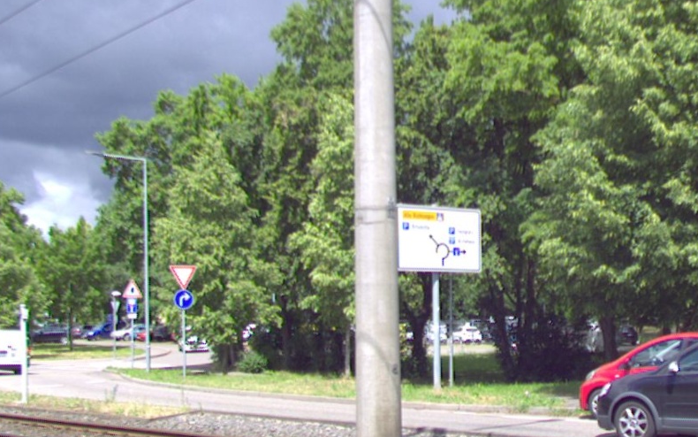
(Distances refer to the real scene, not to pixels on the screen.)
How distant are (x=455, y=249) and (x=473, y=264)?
1.87 feet

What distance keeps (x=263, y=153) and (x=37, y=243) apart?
33982 millimetres

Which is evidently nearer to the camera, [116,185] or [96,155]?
[96,155]

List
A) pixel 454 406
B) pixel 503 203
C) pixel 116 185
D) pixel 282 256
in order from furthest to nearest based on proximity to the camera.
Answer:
pixel 116 185 → pixel 282 256 → pixel 503 203 → pixel 454 406

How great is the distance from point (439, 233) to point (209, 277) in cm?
1420

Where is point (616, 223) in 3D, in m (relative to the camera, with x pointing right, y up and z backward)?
(4.97, -0.07, -16.03)

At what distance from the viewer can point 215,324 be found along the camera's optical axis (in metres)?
31.4

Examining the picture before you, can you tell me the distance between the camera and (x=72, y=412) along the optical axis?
679 inches

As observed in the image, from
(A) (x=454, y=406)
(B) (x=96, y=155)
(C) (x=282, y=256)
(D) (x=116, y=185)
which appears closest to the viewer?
(A) (x=454, y=406)

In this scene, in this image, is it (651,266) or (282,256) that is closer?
(651,266)

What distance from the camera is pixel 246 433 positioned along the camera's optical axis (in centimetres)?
1381

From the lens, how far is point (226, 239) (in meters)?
32.7

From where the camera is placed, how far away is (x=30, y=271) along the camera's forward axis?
2561 inches

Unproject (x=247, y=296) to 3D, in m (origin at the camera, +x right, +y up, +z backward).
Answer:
(-3.45, -2.66, -31.13)

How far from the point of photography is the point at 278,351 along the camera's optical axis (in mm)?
50641

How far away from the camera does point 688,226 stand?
15503mm

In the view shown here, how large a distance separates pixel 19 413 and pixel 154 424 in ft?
16.1

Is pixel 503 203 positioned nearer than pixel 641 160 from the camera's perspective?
No

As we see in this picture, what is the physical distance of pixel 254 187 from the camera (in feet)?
126

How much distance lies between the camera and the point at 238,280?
32.3 m

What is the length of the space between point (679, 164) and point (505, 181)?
13614mm

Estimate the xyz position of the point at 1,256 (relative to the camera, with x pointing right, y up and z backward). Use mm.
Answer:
(-21699, -2554, -58971)

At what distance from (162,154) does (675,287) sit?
2986 cm
